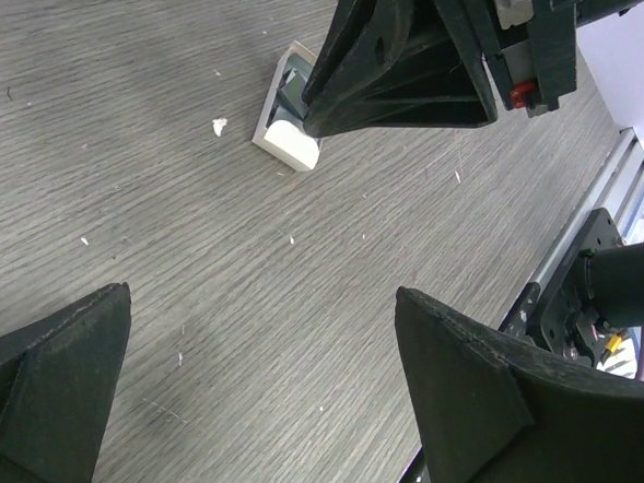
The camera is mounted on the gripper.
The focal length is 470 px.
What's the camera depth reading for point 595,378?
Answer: 8.1 cm.
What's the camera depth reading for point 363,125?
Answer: 21.1 cm.
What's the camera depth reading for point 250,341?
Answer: 19.7 cm.
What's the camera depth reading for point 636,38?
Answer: 56.8 cm.
